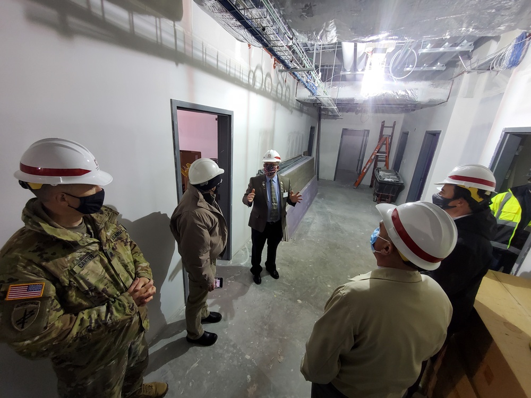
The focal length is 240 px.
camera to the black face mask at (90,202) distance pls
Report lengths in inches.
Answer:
32.6
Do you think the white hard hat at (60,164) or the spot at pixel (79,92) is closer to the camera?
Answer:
white hard hat at (60,164)
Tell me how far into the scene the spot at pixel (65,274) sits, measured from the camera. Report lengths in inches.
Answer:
30.8
